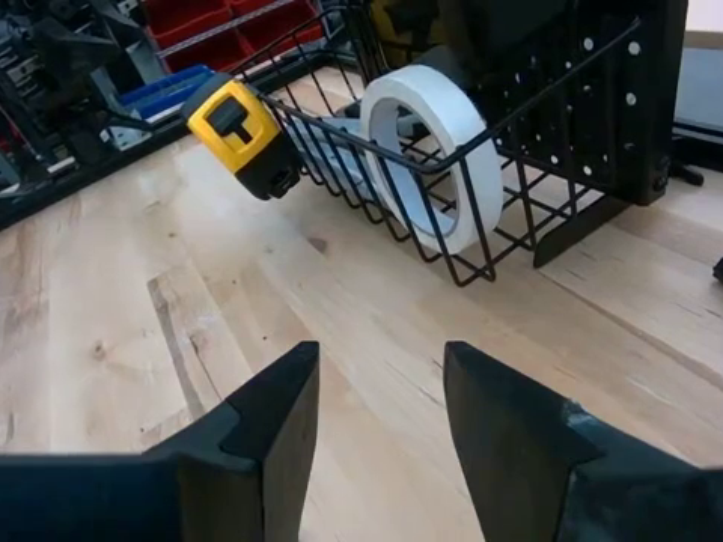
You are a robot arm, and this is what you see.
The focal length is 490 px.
> Give the depth of the point at (76, 199) relative to the camera. Give it in inches. Digits only.
24.8
> Tell me how far into the scene the point at (226, 54) sits, measured from the camera. Give it in inches. Digits only.
133.0
> Now determine: the point at (292, 53) or the point at (50, 119), which is farther from the camera?
point at (292, 53)
> The point at (9, 79) is how far from the camera in inches? Digits only.
16.5
> I need to know which of the point at (235, 234) and the point at (565, 334) is farther from the camera.
point at (235, 234)
> Give me the direct distance from the point at (9, 79) to the point at (565, 334). Give it in inches. Digits only.
19.6
